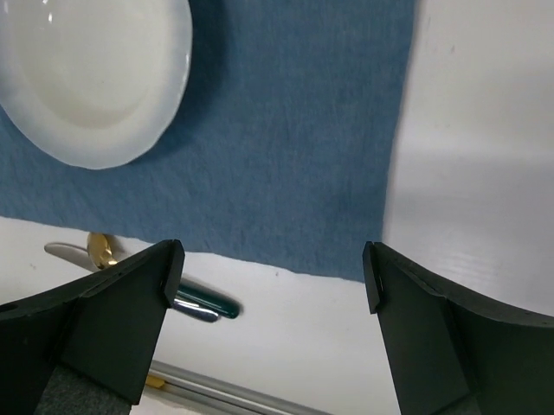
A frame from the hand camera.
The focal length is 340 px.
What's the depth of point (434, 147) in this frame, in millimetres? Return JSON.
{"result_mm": 229}
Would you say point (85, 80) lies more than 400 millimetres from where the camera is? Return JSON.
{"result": false}
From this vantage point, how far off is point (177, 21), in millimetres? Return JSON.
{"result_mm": 223}
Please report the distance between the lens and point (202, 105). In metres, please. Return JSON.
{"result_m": 0.269}
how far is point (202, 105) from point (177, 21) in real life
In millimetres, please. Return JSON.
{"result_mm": 63}
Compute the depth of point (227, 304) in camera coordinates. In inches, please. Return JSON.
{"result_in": 12.4}
